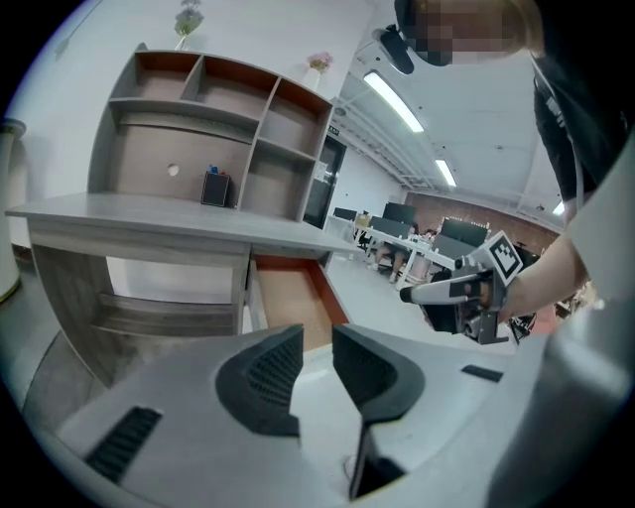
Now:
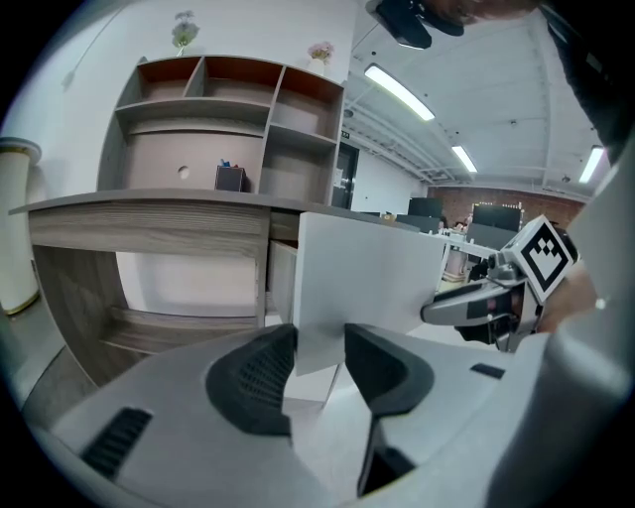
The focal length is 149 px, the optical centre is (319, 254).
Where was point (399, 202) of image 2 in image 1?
[377, 203]
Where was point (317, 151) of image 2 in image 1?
[299, 162]
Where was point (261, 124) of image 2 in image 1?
[250, 132]
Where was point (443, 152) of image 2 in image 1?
[427, 162]
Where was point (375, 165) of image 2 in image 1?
[360, 163]
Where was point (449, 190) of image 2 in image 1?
[427, 198]
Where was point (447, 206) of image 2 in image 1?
[422, 213]
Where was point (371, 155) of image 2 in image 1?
[357, 154]
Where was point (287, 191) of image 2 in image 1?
[267, 197]
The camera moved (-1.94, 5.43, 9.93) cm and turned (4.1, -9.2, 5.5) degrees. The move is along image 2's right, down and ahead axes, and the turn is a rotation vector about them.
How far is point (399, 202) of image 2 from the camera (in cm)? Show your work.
Match in image 1: (377, 203)
Lens distortion: too large to triangulate
Depth by eye ≈ 368.5 cm
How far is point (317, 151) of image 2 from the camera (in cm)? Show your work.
Match in image 1: (299, 162)
Lens distortion: too large to triangulate
Depth by eye ≈ 50.2 cm
